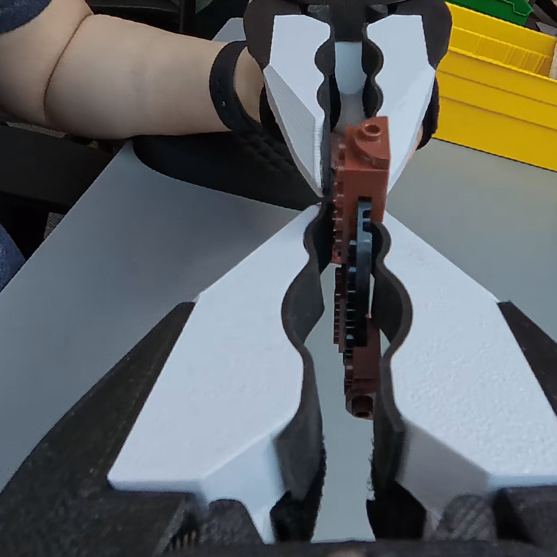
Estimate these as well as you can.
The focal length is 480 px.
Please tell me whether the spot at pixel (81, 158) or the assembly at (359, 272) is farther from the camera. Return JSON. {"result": "spot at pixel (81, 158)"}
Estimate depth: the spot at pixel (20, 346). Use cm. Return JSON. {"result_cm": 26.2}
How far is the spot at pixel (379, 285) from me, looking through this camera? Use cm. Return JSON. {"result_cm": 10.4}
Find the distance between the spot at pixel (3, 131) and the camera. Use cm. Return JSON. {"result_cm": 50.8}
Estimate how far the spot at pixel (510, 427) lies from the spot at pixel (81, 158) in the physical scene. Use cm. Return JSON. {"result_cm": 50.1}
